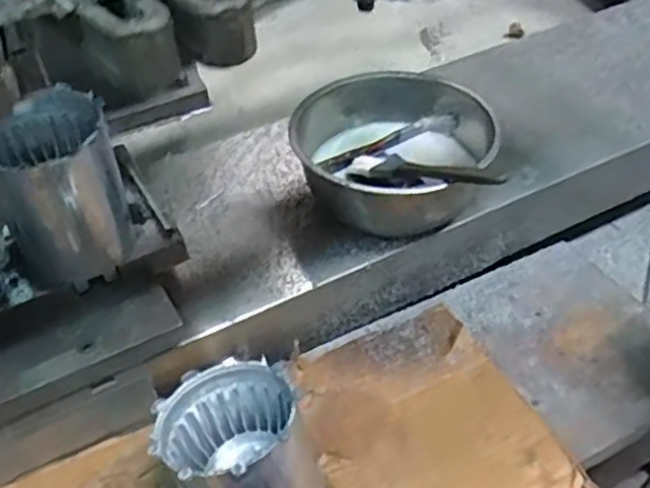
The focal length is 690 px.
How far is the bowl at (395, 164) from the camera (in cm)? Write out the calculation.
Opposite edges: (290, 144), (500, 144)
Physical size ≈ 20.1 cm
Apparent size = 500 - 290 = 210 px
Distance = focal length × physical size / apparent size = 690 × 20.1 / 210 = 66.0 cm
